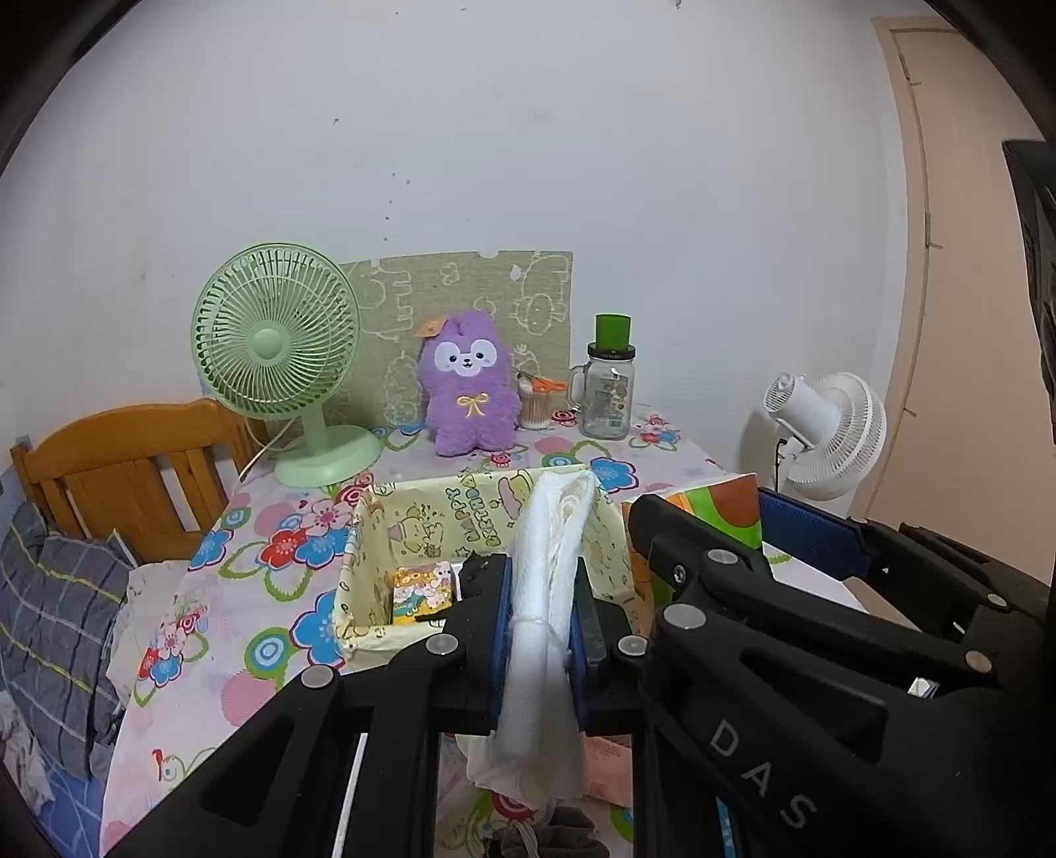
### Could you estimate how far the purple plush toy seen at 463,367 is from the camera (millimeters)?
564 mm.

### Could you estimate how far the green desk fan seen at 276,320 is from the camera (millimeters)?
362 mm.

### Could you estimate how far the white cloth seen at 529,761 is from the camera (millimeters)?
65 mm.

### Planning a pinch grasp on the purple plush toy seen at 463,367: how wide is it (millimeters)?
Just about 124 mm.

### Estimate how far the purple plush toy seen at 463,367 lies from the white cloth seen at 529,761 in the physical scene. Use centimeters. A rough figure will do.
54 cm or so.

